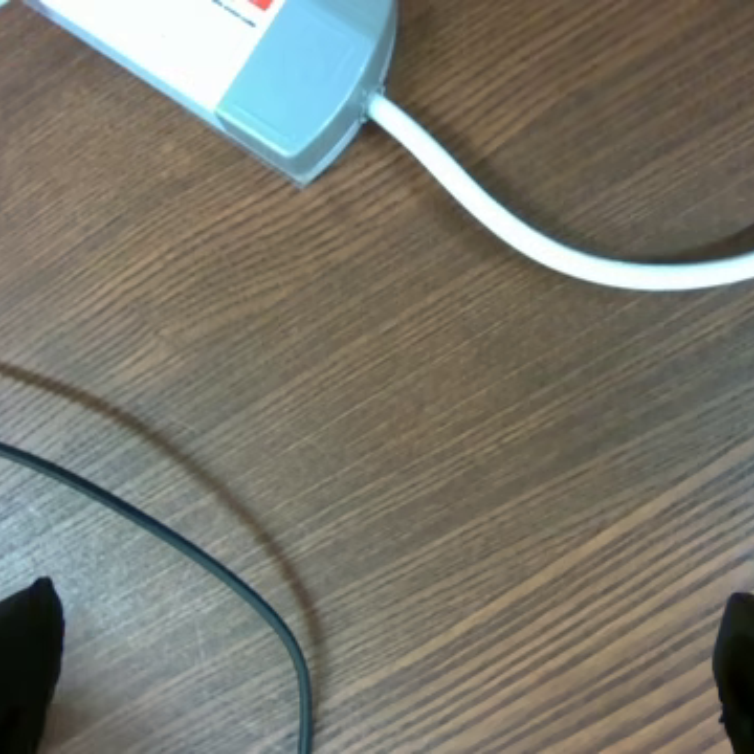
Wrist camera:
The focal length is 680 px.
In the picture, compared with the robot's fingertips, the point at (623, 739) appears lower.
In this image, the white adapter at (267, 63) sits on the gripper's left.
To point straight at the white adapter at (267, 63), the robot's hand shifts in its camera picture up.
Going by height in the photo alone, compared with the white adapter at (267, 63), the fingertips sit lower.
